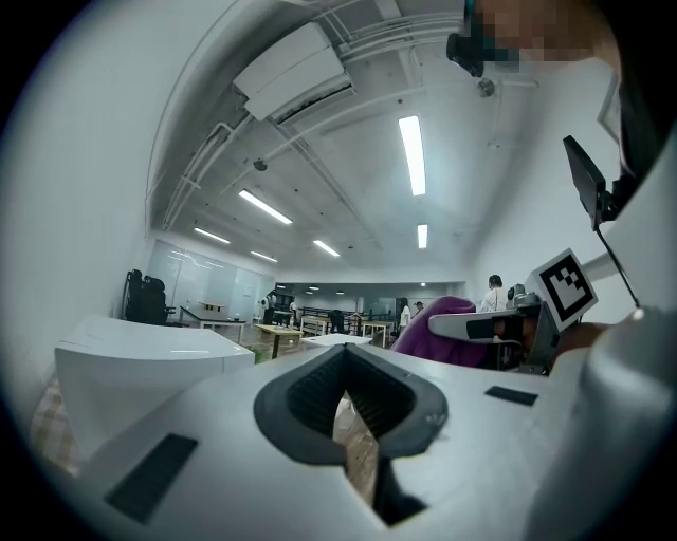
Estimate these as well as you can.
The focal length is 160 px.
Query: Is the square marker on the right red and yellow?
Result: No, it's black and white.
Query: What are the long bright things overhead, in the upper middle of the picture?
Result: Ceiling lights.
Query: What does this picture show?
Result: A fisheye view from a gripper shows a large white room with tables, ceiling lights and a few people in the background, with a purple cloth-like item and a black-and-white marker on the right.
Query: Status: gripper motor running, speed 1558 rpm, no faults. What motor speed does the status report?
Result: 1558 rpm
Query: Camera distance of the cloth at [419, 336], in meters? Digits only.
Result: 0.17
